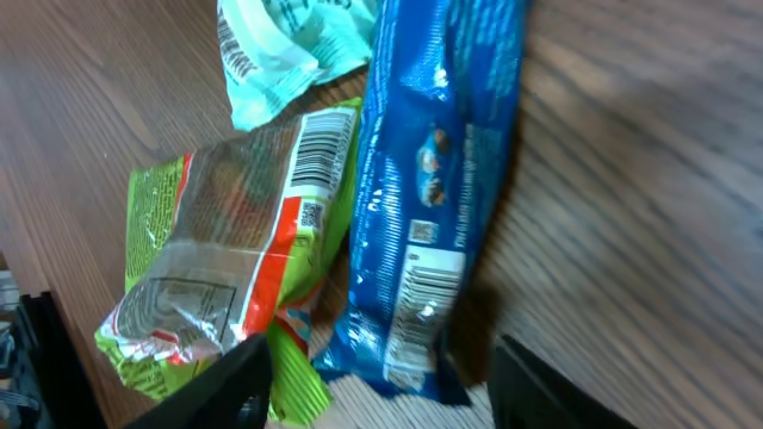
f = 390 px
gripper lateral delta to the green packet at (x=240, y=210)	Left: 5 centimeters
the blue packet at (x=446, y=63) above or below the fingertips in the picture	Above
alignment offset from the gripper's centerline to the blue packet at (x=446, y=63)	Right: 2 centimeters, then up: 6 centimeters
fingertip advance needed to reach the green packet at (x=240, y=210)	6 centimeters
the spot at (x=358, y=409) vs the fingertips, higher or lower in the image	Lower
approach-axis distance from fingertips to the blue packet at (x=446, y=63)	4 centimeters
